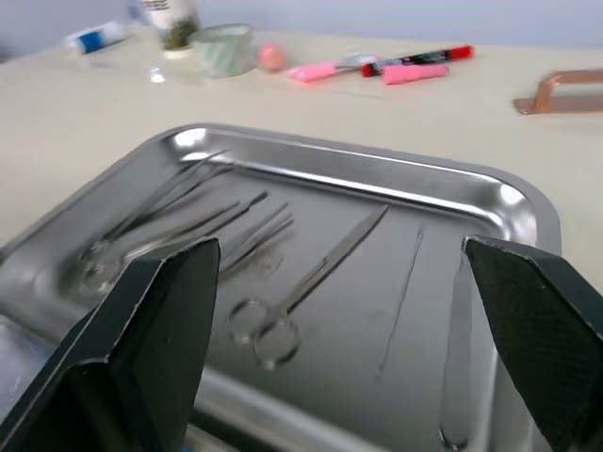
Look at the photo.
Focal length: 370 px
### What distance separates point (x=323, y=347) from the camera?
0.186 m.

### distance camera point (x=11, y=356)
0.186 m.

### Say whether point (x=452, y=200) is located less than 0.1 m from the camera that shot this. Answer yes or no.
No.

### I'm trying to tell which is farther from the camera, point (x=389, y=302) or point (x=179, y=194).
Point (x=179, y=194).

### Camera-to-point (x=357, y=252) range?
0.233 m.

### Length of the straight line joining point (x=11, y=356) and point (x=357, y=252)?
0.196 m.

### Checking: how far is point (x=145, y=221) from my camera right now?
0.278 m.

